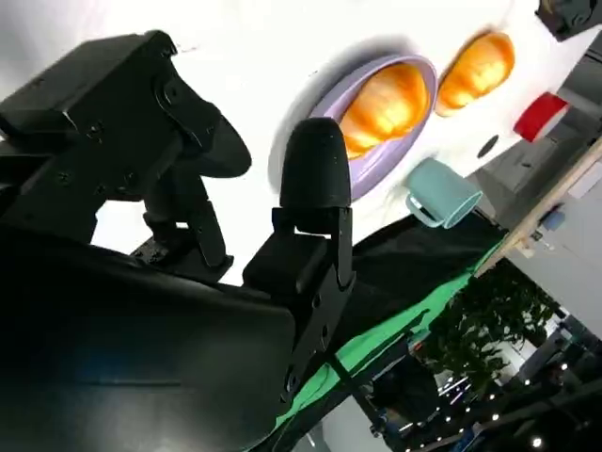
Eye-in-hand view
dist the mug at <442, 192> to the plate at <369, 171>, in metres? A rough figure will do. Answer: about 0.16 metres
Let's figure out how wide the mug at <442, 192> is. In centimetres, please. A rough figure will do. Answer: about 11 centimetres
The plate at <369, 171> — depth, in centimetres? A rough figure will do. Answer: about 46 centimetres
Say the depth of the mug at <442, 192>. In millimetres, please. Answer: about 555 millimetres
